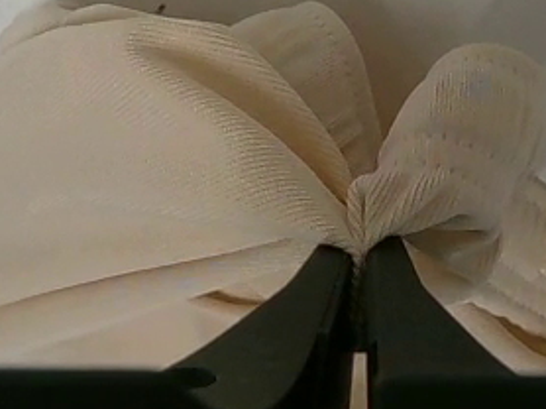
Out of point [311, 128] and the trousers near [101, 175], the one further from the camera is the trousers near [101, 175].
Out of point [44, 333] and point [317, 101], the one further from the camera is point [44, 333].
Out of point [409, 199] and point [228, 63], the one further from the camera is point [228, 63].
